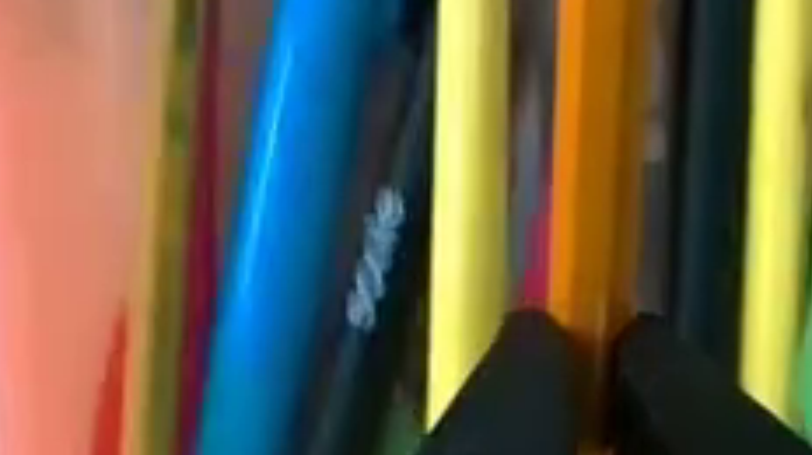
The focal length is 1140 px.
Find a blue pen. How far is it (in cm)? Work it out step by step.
Location: (292, 208)
Endpoints: (253, 126), (352, 147)
Size in pixels = sqrt((352 - 253)**2 + (147 - 126)**2) = 101 px
True size ~ 1.3 cm
Distance = focal length * true size / size in pixels = 1140 * 1.3 / 101 = 14.7 cm
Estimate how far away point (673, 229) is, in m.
0.155
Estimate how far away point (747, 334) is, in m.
0.153
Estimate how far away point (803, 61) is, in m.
0.151
